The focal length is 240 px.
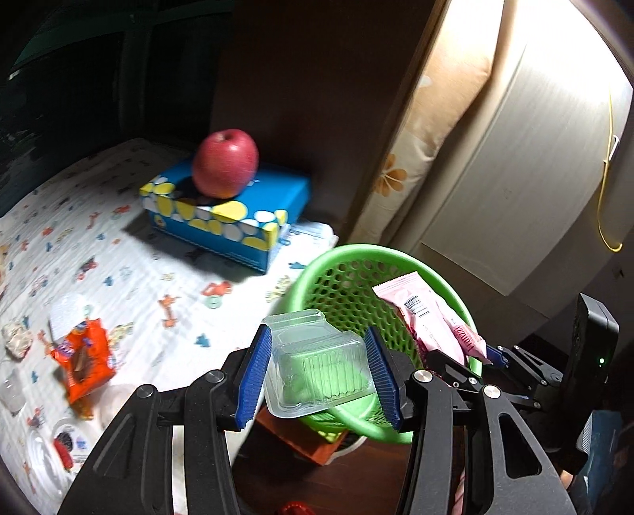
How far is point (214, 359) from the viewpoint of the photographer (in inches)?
9.39

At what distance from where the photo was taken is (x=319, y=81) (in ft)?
0.879

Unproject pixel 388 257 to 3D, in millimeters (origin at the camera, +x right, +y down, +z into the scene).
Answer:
(108, -18, 356)

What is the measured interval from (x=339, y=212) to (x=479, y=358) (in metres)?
0.309

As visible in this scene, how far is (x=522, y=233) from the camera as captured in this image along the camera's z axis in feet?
1.545

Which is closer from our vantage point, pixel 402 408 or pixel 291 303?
pixel 402 408

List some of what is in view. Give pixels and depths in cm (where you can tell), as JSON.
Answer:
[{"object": "patterned cloth", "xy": [131, 273], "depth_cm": 27.7}, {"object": "red apple", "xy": [225, 163], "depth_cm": 24.4}, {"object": "clear plastic clamshell box", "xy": [317, 367]}, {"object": "blue tissue box", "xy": [226, 214], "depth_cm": 27.0}, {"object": "green mesh waste basket", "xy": [357, 273]}, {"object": "crumpled paper ball", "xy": [18, 341]}]

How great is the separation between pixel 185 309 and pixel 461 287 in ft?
2.428

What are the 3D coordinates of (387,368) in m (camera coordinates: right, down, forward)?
(0.027, 0.037, 0.084)

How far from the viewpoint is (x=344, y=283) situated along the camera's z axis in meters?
0.375

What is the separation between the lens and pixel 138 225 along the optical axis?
0.336 meters

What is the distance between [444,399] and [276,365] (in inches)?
3.16

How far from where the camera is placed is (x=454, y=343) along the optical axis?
191mm

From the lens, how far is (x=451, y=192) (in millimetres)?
510

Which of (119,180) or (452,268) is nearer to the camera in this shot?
(119,180)

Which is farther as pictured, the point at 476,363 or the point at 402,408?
the point at 476,363

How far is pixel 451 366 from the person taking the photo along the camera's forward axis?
0.160 m

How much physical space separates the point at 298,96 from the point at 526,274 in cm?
74.4
